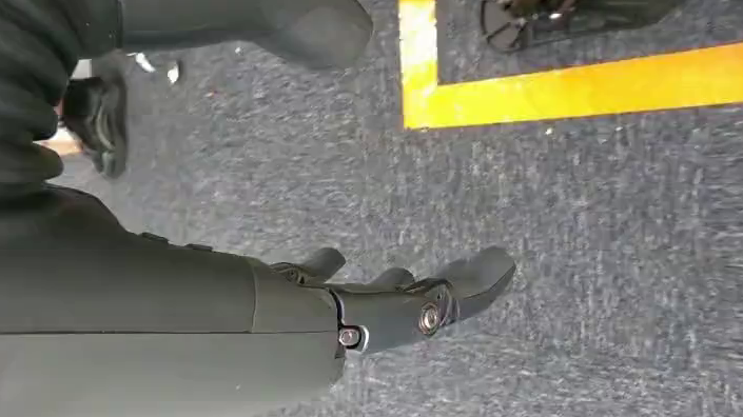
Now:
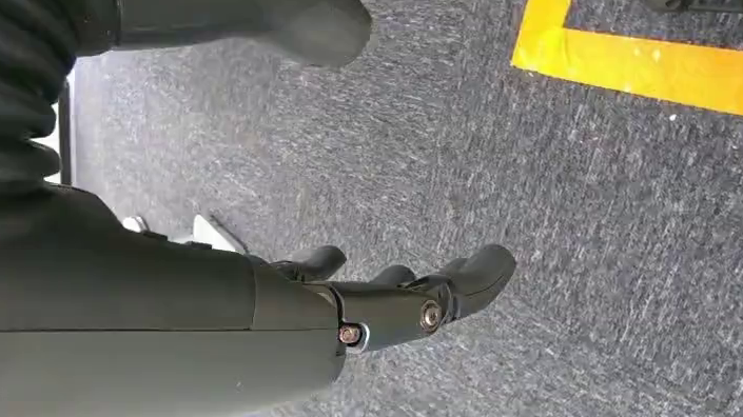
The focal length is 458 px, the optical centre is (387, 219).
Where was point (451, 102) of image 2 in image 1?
[363, 174]
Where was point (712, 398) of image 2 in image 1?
[675, 359]
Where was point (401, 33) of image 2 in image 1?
[301, 128]
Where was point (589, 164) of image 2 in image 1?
[498, 190]
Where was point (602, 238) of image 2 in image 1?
[532, 250]
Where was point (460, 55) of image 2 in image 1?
[358, 132]
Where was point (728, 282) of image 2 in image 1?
[645, 251]
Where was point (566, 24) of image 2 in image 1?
[439, 83]
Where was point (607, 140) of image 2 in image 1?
[505, 165]
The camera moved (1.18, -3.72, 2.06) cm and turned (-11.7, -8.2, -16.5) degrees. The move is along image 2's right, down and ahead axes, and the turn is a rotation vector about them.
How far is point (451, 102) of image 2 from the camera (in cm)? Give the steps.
In image 1: (363, 174)
Lens distortion: small
Without the rotation = (363, 174) rotated by (11.7, 8.2, 16.5) degrees = (457, 81)
Shift in y = 81 - 102 = -21 px
Pixels from centre = 81 - 219 = -138 px
Depth = (focal length * move down - pixels from centre * move ahead) / shift = (458 * (-3.72) - (-138) * 2.06) / (-21) = (-1703.76 - (-284.28)) / (-21) = -1419.48 / (-21) = 67.6 cm
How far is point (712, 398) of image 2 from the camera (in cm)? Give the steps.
In image 1: (675, 359)
Lens distortion: small
Without the rotation = (675, 359) rotated by (11.7, 8.2, 16.5) degrees = (711, 358)
Shift in y = 358 - 398 = -40 px
Pixels from centre = 358 - 219 = 139 px
Depth = (focal length * move down - pixels from centre * move ahead) / shift = (458 * (-3.72) - 139 * 2.06) / (-40) = (-1703.76 - 286.34) / (-40) = -1990.1 / (-40) = 49.8 cm
